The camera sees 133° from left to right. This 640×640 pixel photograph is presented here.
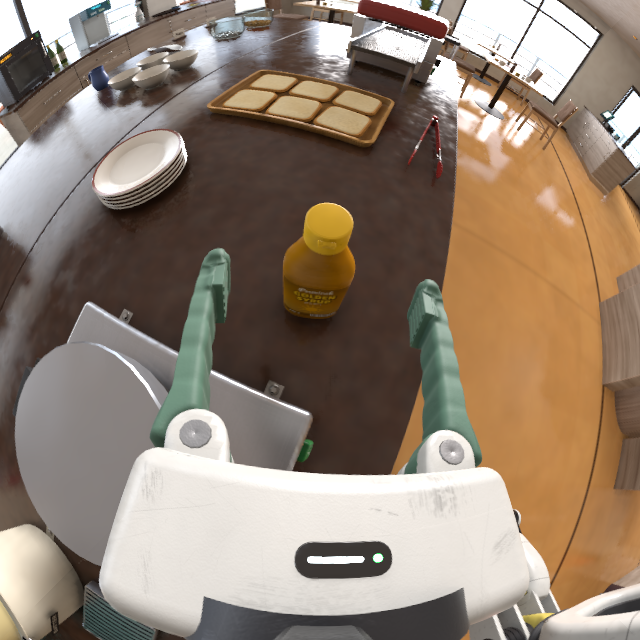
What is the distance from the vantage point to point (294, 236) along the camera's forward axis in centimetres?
39.7

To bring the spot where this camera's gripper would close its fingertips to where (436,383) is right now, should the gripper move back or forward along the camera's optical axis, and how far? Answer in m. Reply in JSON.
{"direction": "back", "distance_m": 0.067}

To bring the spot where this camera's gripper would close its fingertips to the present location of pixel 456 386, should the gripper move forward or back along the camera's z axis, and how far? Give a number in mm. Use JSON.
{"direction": "back", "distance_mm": 75}

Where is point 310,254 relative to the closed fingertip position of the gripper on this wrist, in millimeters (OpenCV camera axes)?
(-10, -32, 50)

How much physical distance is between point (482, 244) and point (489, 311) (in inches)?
19.51

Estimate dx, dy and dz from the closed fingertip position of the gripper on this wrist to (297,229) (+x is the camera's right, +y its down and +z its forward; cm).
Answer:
(-3.6, -11.4, 22.6)

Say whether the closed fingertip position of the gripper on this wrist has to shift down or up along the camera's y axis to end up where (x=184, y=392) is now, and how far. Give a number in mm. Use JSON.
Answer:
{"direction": "down", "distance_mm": 46}

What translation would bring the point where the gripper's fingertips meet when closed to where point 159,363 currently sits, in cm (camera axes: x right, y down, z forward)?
(-16.0, 6.6, 6.2)

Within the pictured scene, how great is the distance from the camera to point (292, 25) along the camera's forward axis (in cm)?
86.4

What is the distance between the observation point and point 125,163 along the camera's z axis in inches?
14.37

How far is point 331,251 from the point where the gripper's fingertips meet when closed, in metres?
0.05

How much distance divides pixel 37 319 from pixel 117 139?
0.47 meters

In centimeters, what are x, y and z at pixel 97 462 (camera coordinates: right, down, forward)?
(-17.6, 11.3, 14.6)

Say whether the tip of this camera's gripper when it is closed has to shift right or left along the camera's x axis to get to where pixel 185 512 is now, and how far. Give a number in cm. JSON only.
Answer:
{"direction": "left", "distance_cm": 2.9}

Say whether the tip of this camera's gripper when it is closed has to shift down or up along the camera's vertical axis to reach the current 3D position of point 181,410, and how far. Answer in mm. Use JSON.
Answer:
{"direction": "down", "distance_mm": 51}

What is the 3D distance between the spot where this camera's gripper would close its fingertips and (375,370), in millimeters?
206

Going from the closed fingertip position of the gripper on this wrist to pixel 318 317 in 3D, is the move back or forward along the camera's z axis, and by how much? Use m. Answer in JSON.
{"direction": "forward", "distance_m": 0.175}

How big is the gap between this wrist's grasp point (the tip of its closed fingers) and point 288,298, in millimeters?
141

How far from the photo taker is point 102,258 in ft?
1.15

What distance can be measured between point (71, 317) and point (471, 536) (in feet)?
1.69
